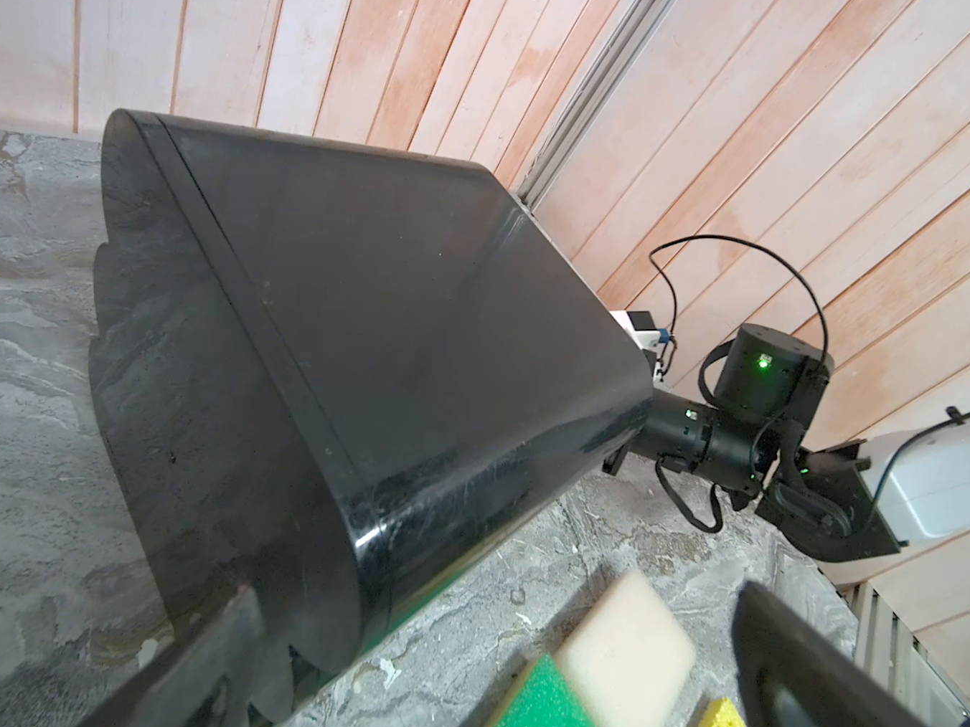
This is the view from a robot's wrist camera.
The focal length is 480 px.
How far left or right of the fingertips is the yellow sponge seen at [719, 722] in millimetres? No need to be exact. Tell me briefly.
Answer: Roughly 161 mm right for the yellow sponge seen at [719, 722].
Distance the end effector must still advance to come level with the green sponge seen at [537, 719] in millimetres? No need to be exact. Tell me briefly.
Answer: 90 mm forward.
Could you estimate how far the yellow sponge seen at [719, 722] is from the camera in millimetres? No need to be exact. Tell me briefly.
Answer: Its depth is about 344 mm.
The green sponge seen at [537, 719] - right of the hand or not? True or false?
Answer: True.
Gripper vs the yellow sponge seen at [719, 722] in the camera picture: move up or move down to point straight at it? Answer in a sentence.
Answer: Go down to aim at the yellow sponge seen at [719, 722].
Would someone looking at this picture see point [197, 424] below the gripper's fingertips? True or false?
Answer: False.
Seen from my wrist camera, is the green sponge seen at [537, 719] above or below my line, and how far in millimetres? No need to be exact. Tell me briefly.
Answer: Go 220 mm down.
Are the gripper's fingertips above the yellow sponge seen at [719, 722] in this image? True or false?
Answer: True.
